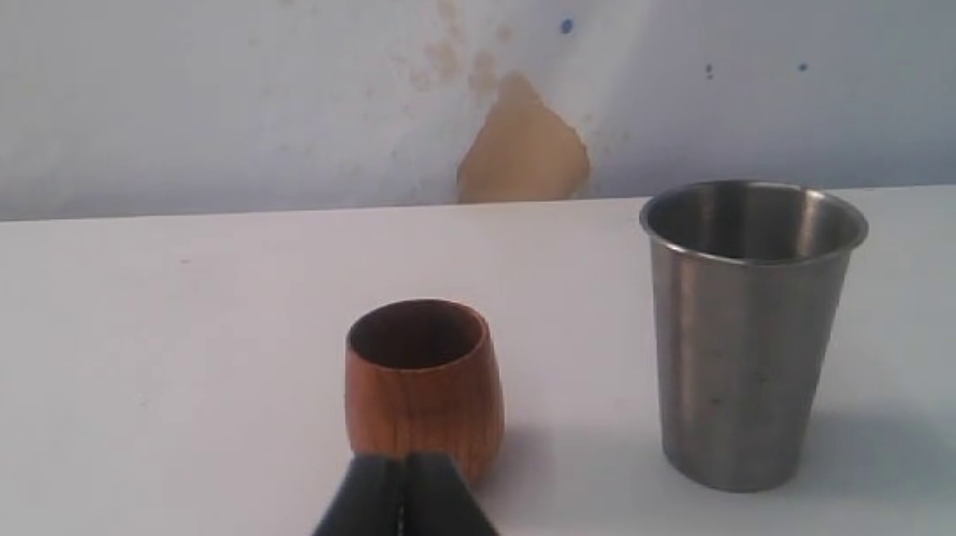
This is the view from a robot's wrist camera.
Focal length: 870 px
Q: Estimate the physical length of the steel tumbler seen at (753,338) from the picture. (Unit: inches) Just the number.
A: 5.6
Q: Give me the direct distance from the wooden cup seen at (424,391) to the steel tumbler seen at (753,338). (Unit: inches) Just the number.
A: 5.4
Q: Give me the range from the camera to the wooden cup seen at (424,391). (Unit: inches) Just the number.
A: 15.1
